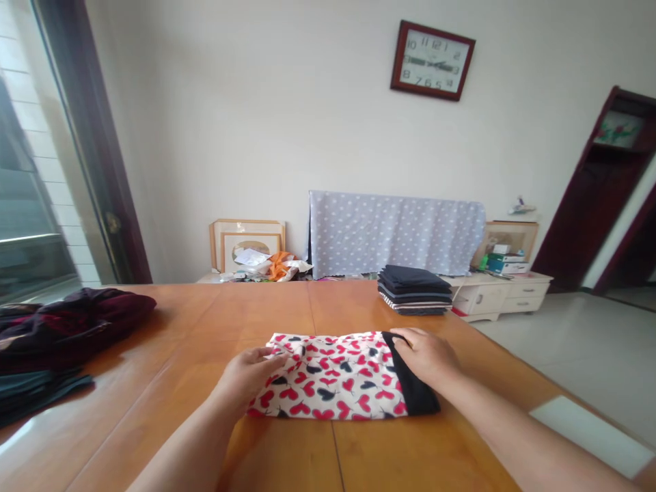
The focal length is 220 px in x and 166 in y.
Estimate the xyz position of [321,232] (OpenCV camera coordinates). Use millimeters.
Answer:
(-39, -114, 1390)

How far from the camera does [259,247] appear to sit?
1598 mm

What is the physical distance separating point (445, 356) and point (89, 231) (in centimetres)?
172.5

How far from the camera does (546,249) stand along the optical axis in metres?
2.297

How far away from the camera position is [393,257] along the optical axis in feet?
5.160

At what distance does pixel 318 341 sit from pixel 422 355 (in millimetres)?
236

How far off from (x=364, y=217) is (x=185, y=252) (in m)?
1.469

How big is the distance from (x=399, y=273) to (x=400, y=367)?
35.0cm

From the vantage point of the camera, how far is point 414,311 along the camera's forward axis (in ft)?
2.102

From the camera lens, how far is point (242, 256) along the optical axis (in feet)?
5.176

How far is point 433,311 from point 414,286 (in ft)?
0.458

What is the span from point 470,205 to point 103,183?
7.227 ft

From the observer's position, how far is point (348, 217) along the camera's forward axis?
139.4 centimetres

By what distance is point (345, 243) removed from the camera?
1474 mm

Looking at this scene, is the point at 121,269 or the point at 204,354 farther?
the point at 121,269

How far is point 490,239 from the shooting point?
200.2 cm

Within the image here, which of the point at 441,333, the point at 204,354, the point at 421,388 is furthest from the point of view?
the point at 441,333

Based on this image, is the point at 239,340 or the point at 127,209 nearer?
the point at 239,340

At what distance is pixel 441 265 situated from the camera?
67.20 inches

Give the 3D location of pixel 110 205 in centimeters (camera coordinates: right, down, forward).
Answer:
(-111.6, -27.7, 120.1)

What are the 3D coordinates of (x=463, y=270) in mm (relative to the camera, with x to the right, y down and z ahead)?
(1112, 263, 1719)

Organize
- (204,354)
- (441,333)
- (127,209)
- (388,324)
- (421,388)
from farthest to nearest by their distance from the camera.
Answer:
(127,209) → (388,324) → (441,333) → (204,354) → (421,388)
